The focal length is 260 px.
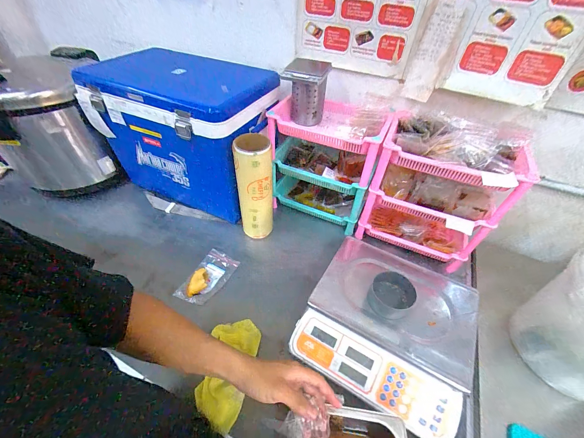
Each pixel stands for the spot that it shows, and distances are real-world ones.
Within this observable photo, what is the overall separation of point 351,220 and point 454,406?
18.61 inches

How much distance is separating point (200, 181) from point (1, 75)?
1.935ft

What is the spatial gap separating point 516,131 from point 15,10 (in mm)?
1715

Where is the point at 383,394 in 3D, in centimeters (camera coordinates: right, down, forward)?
(17.3, 33.1, 48.3)

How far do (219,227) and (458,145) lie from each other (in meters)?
0.69

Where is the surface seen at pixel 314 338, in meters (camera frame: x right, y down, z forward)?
(0.048, 0.253, 0.542)

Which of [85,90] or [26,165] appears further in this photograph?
[26,165]

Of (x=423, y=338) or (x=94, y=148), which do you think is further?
(x=94, y=148)

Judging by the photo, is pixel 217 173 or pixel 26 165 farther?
pixel 26 165

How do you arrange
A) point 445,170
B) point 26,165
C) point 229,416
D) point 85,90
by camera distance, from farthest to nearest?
1. point 26,165
2. point 85,90
3. point 445,170
4. point 229,416

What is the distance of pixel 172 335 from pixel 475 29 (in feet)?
2.77

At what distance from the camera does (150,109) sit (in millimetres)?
618

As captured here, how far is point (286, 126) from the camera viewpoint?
2.201ft

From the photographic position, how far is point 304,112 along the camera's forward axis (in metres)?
0.71

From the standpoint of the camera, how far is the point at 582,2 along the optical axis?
47.4 centimetres

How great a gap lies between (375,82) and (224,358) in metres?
0.77

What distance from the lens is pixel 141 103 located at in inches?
24.27

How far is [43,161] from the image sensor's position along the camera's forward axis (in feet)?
2.62

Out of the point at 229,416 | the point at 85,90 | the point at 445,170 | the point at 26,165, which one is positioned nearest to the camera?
the point at 229,416

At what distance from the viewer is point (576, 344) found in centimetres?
46.1

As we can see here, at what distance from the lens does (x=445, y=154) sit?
1.838 feet

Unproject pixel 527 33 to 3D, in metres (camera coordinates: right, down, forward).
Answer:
(0.483, -0.382, 0.526)

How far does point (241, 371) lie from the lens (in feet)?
1.21
